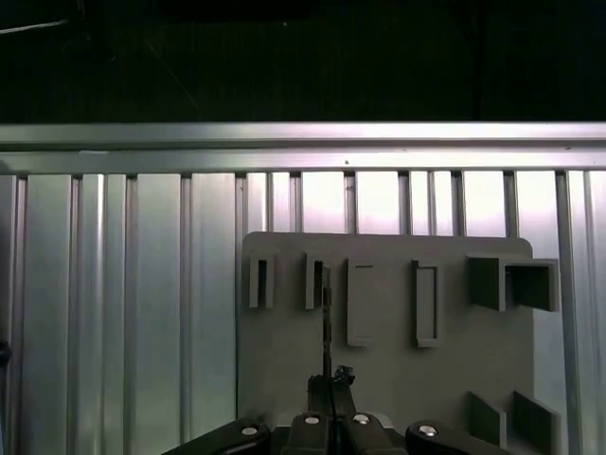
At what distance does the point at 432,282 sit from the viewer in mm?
255

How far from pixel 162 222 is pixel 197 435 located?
152 mm

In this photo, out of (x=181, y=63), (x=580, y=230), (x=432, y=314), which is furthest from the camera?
(x=181, y=63)

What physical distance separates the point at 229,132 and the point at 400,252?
0.492 feet

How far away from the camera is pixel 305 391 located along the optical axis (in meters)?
0.259

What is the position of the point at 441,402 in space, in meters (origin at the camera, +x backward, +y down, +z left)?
(-0.259, 0.119, -0.097)

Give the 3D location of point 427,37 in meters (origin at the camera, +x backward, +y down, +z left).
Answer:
(-1.082, -0.565, -0.363)

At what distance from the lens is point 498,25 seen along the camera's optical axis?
1.095 m

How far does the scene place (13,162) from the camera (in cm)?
26.8

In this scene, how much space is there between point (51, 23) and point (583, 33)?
1545mm

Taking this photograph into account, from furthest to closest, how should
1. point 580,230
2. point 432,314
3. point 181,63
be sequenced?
point 181,63 → point 580,230 → point 432,314

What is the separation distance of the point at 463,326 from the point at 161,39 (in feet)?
3.695

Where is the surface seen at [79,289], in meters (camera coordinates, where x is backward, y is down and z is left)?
(-0.263, 0.041, 0.159)

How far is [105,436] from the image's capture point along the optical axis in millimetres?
260

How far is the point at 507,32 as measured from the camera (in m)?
1.093

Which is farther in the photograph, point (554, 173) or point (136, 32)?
point (136, 32)

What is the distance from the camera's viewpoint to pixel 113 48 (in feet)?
3.446

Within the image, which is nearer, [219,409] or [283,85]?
[219,409]

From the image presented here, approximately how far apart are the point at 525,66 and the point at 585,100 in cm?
19.8

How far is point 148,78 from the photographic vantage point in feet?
3.437

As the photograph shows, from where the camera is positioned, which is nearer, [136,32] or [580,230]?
[580,230]

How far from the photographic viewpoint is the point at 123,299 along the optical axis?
0.264 meters

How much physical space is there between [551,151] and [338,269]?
0.606 ft
